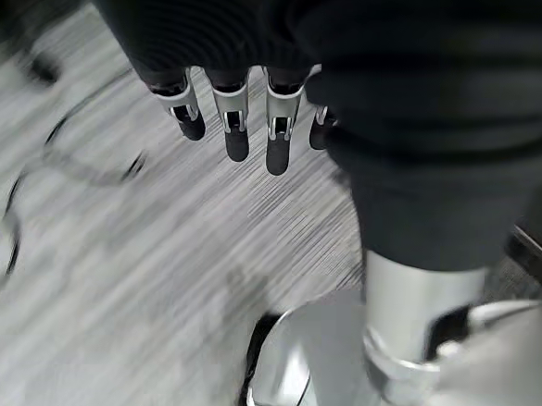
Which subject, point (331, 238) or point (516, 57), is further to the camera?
point (331, 238)

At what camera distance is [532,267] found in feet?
2.100

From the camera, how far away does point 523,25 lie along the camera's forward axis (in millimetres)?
64

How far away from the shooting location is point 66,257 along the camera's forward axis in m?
0.612

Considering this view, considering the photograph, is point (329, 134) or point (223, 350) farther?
point (223, 350)

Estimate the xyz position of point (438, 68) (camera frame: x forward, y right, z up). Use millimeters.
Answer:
(72, 40, 32)

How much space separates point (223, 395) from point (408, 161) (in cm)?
59.9

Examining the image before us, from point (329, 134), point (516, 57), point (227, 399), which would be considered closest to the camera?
point (516, 57)

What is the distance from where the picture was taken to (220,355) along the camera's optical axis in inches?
21.90

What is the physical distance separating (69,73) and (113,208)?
40.9cm

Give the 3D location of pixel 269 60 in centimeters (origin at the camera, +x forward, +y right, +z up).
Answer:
(8.3, -0.1, 4.0)

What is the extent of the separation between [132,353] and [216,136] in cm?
51.0

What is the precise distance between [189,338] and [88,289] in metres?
0.235

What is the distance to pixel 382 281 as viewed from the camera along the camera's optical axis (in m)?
0.120

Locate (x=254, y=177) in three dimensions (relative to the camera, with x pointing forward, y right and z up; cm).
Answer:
(68.9, -4.0, 6.1)

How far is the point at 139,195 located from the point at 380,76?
0.672m

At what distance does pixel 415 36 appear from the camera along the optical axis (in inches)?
2.76

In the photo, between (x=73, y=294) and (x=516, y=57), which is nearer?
(x=516, y=57)

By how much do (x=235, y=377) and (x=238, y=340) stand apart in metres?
0.066

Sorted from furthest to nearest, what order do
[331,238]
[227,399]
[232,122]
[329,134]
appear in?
[331,238], [227,399], [232,122], [329,134]

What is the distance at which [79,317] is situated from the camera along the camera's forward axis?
570 millimetres

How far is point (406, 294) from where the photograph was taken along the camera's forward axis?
0.115 meters

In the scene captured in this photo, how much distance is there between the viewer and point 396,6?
6.9cm
